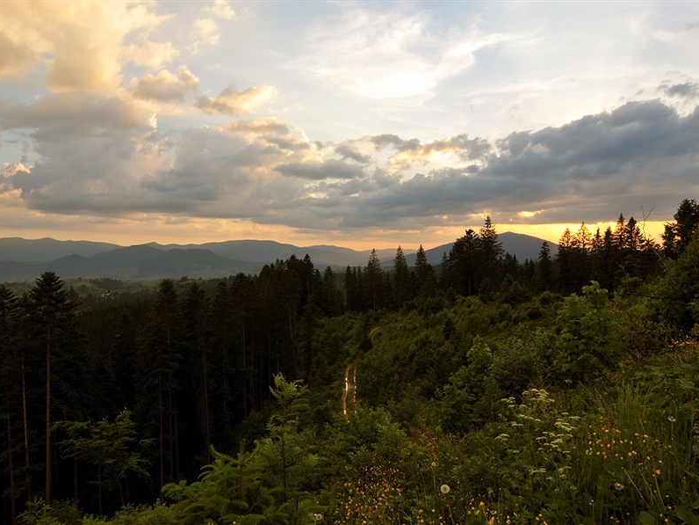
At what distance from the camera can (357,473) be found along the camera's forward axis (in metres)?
8.84

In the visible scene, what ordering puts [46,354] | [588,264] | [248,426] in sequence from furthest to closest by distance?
[588,264] → [248,426] → [46,354]

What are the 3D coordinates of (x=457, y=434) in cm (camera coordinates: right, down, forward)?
(290, 466, 980)

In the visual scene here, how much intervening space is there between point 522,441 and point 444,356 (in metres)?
20.6

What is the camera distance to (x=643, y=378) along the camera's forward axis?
7.17 m

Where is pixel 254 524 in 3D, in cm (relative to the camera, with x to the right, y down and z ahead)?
(-123, 339, 464)

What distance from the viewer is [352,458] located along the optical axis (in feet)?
30.9

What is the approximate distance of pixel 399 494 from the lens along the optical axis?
243 inches

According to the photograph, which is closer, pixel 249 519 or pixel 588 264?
pixel 249 519

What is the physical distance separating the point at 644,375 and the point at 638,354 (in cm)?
314

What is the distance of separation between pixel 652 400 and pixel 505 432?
7.41ft

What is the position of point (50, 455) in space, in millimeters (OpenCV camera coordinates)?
(-19476, 12555, 23139)

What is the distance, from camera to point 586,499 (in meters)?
3.85

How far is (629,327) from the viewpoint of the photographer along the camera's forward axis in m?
11.4

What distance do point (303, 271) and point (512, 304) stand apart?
153ft

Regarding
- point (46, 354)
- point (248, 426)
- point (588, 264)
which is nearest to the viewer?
point (46, 354)

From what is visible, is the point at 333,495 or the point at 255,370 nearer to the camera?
the point at 333,495

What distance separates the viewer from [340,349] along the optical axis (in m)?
49.6

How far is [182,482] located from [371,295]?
227 ft

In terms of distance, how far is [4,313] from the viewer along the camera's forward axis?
24840 mm

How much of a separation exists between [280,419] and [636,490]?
4496 mm

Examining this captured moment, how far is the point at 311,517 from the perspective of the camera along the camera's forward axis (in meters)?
5.24
